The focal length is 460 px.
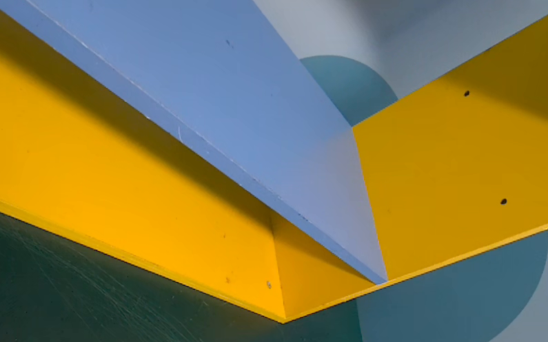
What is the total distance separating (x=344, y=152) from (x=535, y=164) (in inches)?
7.18

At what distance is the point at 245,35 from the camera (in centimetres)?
40.8

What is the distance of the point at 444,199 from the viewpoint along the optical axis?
1.711ft

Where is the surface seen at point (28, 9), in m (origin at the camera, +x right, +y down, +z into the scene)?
(-0.104, -0.061, 0.208)

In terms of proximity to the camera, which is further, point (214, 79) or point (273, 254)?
point (273, 254)

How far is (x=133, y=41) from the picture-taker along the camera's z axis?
0.262m

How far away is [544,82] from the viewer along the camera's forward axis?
0.518 m

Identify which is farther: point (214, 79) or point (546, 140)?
point (546, 140)

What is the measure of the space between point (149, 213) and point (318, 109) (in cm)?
20.4

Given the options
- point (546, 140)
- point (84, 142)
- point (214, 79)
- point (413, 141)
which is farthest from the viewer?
point (413, 141)

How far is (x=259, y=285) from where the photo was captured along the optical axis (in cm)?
53.3

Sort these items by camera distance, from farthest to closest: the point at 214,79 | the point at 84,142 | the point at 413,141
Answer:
the point at 413,141 > the point at 84,142 > the point at 214,79

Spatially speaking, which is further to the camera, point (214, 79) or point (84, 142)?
point (84, 142)

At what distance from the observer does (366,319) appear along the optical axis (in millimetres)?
863

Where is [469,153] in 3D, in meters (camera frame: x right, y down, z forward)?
(0.201, -0.009, 0.528)

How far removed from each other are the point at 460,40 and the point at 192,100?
19.09 inches

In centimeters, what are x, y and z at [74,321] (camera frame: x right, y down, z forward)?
(-14.6, 10.1, 31.2)

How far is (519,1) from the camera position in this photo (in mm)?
642

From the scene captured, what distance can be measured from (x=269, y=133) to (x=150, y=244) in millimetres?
138

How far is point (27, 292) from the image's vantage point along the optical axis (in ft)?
0.951

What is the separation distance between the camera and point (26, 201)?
12.32 inches

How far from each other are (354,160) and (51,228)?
351 millimetres

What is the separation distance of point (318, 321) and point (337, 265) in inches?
5.70
